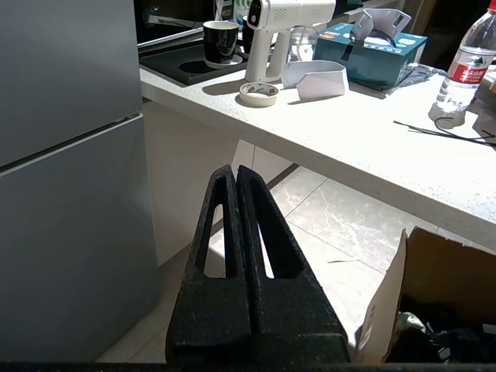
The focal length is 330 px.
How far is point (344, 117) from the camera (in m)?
0.631
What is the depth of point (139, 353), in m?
1.033
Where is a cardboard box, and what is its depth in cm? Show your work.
Location: (376, 61)
Edge pixels: (315, 48), (407, 64)
Size in pixels = sqrt((407 - 315)^2 + (64 - 48)^2) = 93 px
Actual size: about 19.6 cm
Distance = focal length * actual size / size in pixels = 330 * 19.6 / 93 = 69.5 cm
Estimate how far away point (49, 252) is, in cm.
70.5
